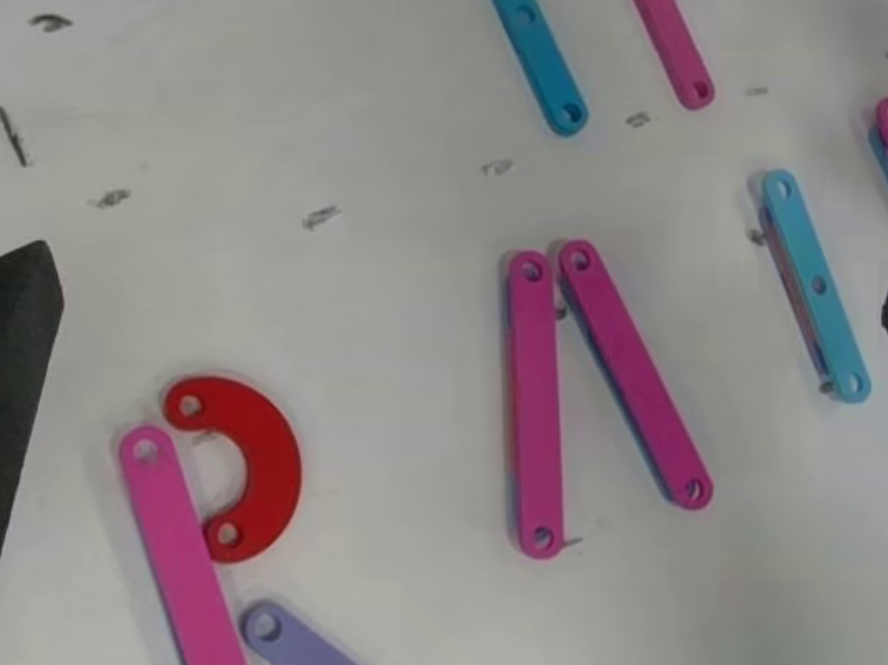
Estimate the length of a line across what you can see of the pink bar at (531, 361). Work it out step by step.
True size ≈ 13.0 cm
Edge pixels: (527, 251), (539, 557)
Size in the image = √((539 - 527)² + (557 - 251)²) = 306 px
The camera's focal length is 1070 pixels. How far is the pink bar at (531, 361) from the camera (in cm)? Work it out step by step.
Distance = focal length · true size / size in the image = 1070 · 13.0 / 306 = 45.5 cm
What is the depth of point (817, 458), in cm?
51.1
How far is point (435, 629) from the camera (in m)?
0.425
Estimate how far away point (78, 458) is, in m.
0.392
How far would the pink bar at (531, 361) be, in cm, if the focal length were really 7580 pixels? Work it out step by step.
Distance = focal length · true size / size in the image = 7580 · 13.0 / 306 = 322.0 cm
